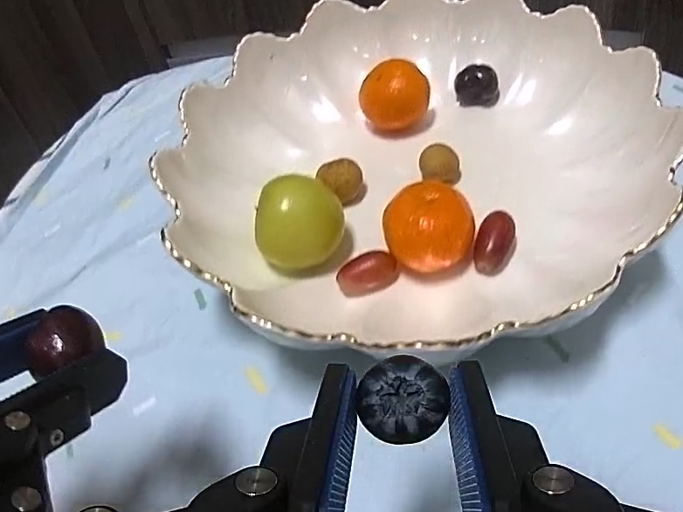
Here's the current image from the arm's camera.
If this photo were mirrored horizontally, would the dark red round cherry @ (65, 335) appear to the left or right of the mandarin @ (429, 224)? right
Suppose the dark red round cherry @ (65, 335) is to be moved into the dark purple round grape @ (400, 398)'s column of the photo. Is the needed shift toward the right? yes
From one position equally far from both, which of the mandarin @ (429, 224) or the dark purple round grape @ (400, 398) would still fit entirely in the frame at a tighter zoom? the dark purple round grape
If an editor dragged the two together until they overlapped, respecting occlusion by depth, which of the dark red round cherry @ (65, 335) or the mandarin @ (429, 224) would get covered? the mandarin
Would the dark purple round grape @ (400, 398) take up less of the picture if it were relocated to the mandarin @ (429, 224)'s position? yes
